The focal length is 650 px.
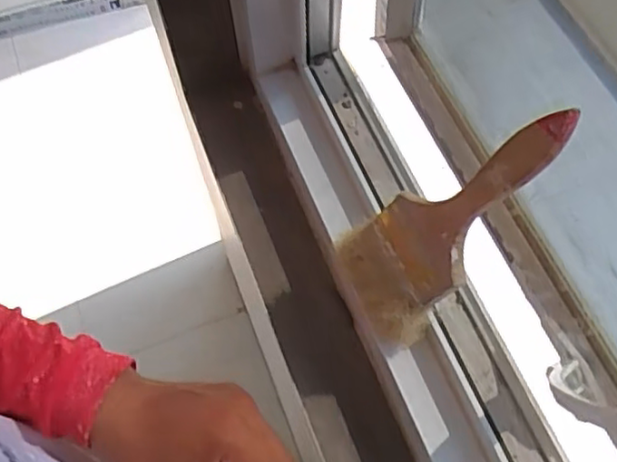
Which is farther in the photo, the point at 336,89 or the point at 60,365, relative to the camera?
the point at 336,89

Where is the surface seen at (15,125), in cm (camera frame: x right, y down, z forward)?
(-85.0, -30.7, 186.9)

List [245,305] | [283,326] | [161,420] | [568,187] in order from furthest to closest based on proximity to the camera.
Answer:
[568,187]
[245,305]
[283,326]
[161,420]

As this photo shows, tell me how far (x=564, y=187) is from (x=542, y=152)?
1473 millimetres

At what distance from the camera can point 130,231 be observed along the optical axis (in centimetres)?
201.6

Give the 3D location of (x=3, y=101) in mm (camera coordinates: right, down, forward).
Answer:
(-869, -371, 1828)

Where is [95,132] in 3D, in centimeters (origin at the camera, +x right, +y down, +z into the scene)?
(-62.6, -29.0, 189.8)

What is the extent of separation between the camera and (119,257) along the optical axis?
2039 mm

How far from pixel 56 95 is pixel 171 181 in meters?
0.40

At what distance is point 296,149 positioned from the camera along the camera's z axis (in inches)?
20.35

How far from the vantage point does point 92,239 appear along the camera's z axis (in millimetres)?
2029

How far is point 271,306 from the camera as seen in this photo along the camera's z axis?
50.3 cm

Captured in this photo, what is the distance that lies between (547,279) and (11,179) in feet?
6.10

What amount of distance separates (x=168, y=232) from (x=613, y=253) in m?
1.24

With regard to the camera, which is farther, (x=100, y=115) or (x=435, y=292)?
(x=100, y=115)

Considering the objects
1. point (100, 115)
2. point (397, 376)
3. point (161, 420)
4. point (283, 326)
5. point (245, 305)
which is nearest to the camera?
point (161, 420)

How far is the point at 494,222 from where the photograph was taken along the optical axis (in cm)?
44.8

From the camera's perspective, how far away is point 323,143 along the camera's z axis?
0.52 metres

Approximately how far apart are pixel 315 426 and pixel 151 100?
1537mm

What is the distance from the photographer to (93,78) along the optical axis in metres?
1.82

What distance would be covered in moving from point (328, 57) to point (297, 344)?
24.1 cm

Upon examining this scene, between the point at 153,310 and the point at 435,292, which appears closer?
the point at 435,292

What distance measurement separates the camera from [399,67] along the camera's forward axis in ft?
1.63
